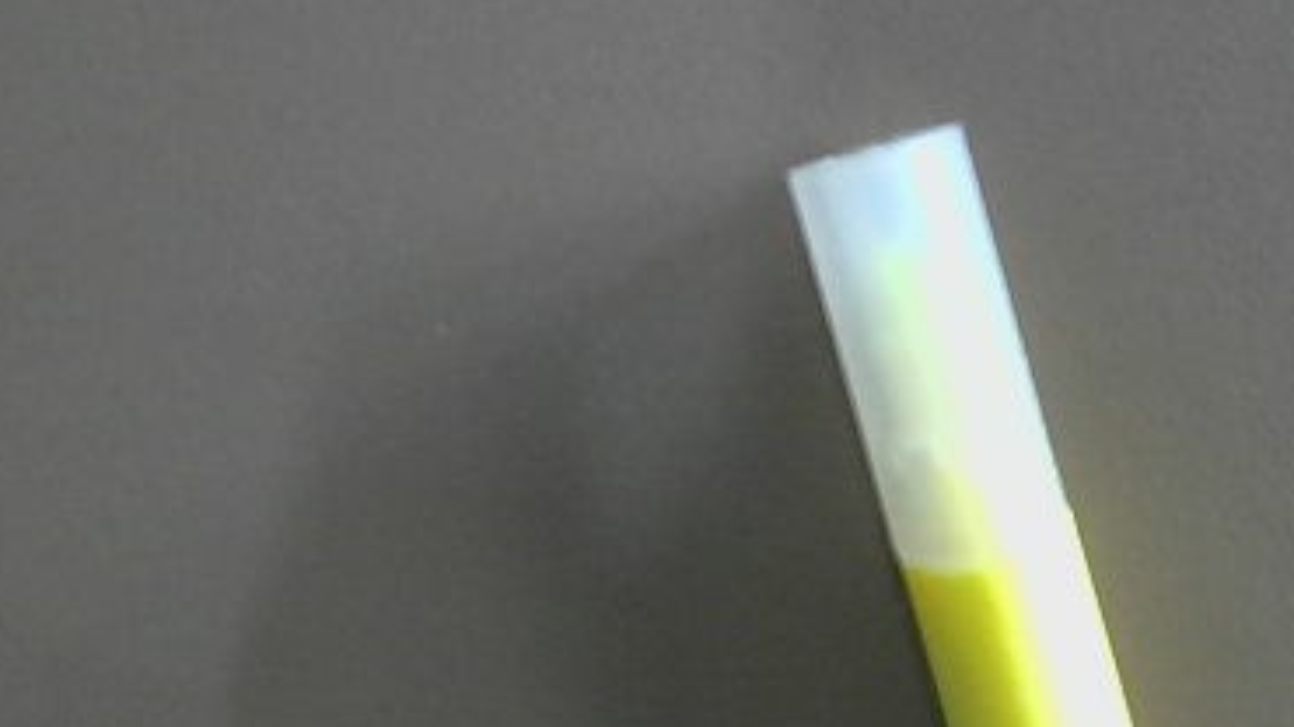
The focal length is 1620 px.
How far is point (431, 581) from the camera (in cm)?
14.7
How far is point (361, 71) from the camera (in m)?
0.14
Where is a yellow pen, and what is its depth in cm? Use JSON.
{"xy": [897, 235], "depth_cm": 13.4}
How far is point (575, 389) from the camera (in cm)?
14.6
